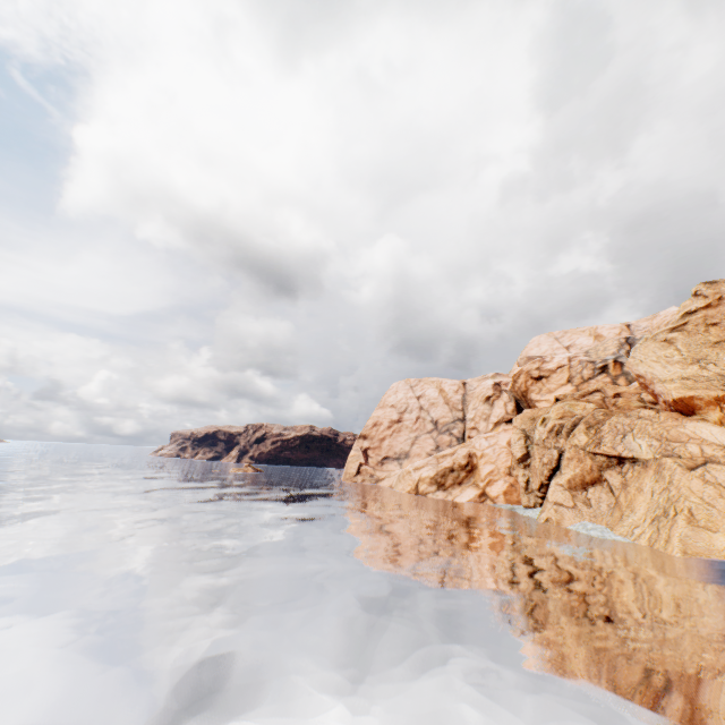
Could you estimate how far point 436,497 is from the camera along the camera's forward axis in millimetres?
58906

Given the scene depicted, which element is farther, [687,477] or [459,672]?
[687,477]

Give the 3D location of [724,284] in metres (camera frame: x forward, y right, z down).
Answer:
(40.00, 39.94, -8.56)

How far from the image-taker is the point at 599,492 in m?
40.1

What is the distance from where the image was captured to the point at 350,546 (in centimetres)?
2619

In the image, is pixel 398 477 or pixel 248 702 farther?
pixel 398 477

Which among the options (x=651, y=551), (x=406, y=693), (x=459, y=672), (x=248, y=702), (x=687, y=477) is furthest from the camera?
(x=687, y=477)

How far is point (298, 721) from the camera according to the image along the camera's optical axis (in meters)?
9.12

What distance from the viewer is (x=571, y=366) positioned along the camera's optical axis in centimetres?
6456

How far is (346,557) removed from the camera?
23.3 m

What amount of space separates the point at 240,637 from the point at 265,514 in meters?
24.9

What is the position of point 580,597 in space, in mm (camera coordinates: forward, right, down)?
(18641, 11214, 12087)

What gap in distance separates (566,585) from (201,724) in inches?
775

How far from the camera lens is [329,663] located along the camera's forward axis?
11.7 metres

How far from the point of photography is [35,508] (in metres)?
33.8

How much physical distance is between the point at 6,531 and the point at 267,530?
1762cm

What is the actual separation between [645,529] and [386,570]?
27.3 metres

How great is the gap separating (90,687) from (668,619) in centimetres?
2267

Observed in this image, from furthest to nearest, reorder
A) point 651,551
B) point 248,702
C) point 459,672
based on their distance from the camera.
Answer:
point 651,551
point 459,672
point 248,702

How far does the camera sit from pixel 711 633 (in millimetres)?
15273

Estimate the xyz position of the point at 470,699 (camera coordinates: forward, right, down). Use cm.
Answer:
(1034, 309, 962)

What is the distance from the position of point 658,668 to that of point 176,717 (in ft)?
50.2

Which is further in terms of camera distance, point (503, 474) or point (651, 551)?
point (503, 474)
